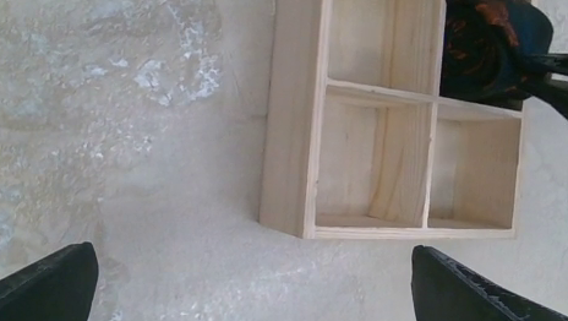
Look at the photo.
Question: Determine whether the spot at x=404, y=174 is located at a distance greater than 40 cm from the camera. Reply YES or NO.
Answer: NO

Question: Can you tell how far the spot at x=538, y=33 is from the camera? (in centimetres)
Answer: 30.8 cm

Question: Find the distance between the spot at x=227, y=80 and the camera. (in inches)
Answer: 11.8 in

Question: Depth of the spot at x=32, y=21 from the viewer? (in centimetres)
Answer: 25.1 cm

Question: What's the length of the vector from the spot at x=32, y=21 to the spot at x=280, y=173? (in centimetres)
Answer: 14.6 cm

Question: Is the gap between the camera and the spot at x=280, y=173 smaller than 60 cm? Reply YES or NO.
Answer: YES

